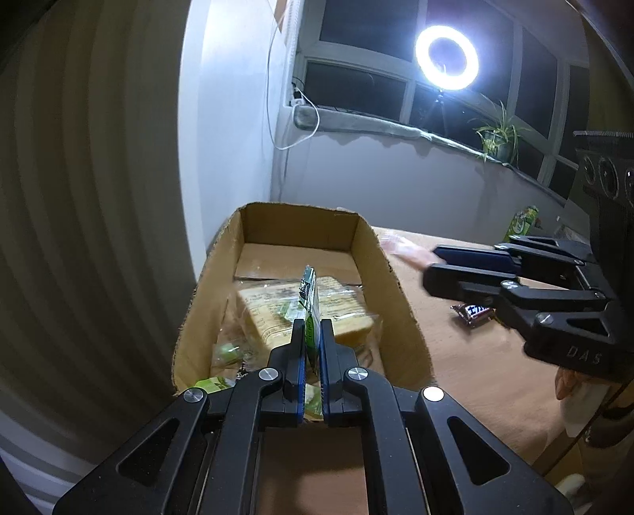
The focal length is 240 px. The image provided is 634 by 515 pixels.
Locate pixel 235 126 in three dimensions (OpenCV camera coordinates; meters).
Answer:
(-0.093, -0.166, 0.251)

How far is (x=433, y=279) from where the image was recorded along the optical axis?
109mm

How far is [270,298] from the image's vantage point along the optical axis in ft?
0.658

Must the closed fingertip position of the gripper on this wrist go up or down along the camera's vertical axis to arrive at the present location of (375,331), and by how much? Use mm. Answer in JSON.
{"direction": "down", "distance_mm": 28}

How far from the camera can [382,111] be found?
127.2 cm

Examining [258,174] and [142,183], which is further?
[258,174]

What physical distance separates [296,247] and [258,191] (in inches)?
9.33

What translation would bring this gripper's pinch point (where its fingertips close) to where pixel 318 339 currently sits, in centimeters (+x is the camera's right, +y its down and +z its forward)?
(0.3, -0.3, -3.1)

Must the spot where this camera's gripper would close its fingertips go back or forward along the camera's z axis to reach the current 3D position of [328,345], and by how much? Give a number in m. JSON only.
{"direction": "back", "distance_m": 0.038}

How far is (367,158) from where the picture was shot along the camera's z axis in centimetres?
73.4

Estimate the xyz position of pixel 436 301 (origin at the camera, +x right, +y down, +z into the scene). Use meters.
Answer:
(0.164, 0.049, 0.291)

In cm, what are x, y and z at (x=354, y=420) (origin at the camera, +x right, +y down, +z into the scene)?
(1.3, 4.8, 6.3)

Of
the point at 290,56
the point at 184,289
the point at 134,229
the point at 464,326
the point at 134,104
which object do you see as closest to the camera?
the point at 134,104

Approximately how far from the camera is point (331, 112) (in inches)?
25.35

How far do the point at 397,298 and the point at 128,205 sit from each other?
22.8 cm

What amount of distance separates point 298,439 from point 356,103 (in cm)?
159.7

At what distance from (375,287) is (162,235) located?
0.207m

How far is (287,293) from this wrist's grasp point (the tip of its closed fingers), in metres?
0.083

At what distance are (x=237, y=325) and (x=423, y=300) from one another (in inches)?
8.91

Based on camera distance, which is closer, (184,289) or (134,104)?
(134,104)

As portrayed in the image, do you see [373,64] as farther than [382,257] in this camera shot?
Yes

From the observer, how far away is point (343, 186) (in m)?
0.788

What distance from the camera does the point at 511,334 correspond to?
0.247 m

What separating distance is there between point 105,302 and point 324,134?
0.719 metres

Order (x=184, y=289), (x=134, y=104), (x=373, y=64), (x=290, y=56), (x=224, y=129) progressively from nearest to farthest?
(x=134, y=104)
(x=184, y=289)
(x=224, y=129)
(x=290, y=56)
(x=373, y=64)

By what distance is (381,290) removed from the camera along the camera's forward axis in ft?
0.785

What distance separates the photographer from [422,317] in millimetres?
266
